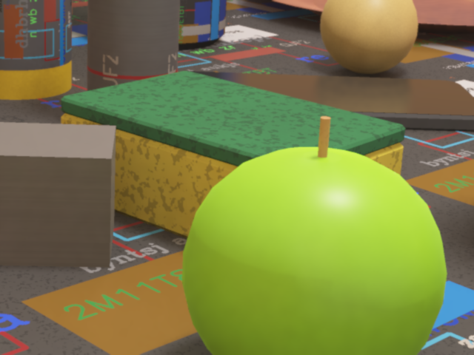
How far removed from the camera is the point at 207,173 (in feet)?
1.223

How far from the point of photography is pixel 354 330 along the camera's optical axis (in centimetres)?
25.7

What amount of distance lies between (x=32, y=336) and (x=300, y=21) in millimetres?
522

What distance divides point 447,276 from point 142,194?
111 millimetres

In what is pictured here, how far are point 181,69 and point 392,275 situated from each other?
1.293 ft

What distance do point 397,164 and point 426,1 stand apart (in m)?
0.519

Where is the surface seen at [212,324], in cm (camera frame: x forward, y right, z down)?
(26.9, -0.6, 3.6)

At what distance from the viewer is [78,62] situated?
0.639 metres

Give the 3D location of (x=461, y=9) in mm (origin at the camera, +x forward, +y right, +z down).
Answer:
(860, 175, -131)

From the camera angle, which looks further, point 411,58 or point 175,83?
point 411,58

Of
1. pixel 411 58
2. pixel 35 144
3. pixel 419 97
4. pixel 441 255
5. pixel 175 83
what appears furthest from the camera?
pixel 411 58

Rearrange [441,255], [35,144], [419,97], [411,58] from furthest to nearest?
[411,58], [419,97], [35,144], [441,255]

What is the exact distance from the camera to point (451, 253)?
0.389m

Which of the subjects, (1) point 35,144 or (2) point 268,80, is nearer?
(1) point 35,144

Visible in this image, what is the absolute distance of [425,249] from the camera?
0.267 meters

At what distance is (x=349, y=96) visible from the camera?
0.562m

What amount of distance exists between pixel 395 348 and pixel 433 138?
0.274m

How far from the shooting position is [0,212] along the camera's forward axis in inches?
13.87

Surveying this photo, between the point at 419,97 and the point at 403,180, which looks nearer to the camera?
the point at 403,180

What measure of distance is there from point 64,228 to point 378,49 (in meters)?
0.311

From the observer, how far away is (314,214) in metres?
0.258

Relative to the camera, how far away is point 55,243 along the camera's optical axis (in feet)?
1.172

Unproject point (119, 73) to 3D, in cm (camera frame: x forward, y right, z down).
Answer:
(49.7, -5.3, -4.7)
